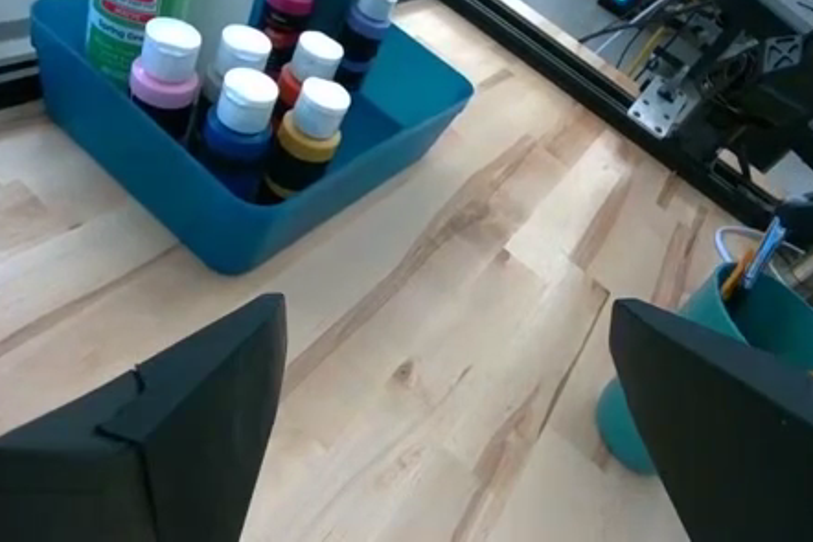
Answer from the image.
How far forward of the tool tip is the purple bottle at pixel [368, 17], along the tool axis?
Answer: 376mm
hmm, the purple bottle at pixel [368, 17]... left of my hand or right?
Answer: Left
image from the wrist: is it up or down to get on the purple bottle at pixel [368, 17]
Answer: Up
